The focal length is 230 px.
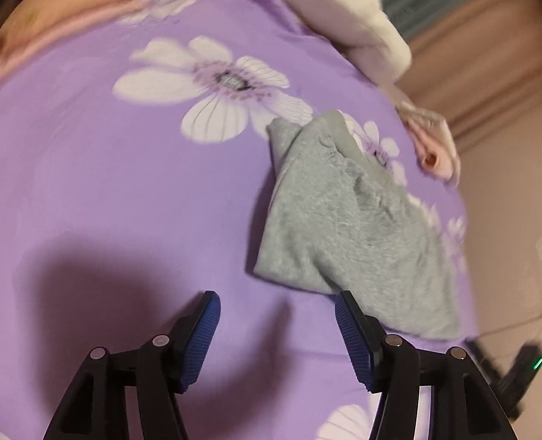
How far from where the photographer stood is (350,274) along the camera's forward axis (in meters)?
0.178

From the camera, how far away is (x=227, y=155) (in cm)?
17.6

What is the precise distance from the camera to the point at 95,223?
3.87 inches

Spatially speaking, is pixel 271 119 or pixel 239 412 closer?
pixel 239 412

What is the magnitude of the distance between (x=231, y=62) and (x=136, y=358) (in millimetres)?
331

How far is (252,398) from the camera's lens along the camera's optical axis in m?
0.100

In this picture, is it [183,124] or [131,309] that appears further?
[183,124]

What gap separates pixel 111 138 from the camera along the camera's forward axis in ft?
0.399

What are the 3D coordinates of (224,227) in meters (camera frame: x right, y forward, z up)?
(-0.029, 0.145, -0.005)

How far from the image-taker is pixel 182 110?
6.68 inches

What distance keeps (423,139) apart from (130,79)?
706 mm

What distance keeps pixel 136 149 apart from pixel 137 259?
7.4 cm

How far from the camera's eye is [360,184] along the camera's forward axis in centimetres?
24.7

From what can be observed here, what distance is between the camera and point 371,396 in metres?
0.144

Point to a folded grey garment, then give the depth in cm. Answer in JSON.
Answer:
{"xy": [350, 233], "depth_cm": 20.5}

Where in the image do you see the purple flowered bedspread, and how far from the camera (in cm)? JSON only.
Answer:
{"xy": [112, 187], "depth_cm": 11.1}

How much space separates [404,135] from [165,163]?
25.38 inches

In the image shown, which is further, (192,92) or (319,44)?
(319,44)

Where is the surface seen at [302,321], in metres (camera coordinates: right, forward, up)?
(0.020, 0.143, -0.067)
